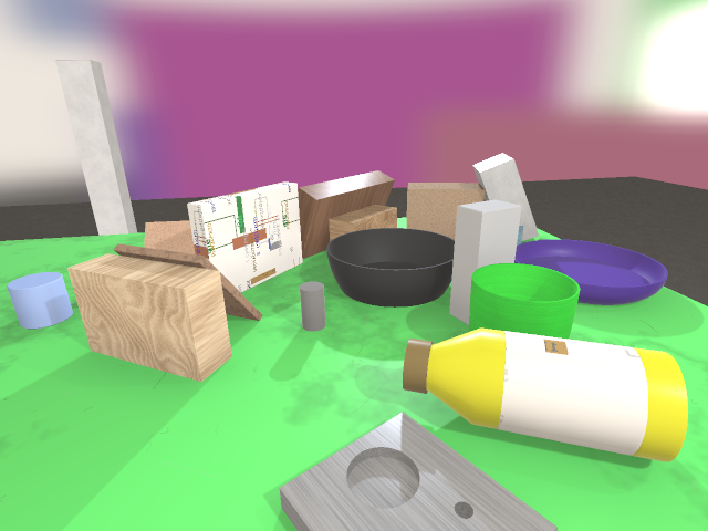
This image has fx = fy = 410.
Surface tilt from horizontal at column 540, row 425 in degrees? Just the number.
78

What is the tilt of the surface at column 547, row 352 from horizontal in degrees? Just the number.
16

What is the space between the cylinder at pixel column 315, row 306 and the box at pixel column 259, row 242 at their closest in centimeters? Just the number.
9.2

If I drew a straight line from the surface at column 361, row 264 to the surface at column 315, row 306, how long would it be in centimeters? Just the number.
14.4

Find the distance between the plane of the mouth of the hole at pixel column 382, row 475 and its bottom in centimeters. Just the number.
0.6

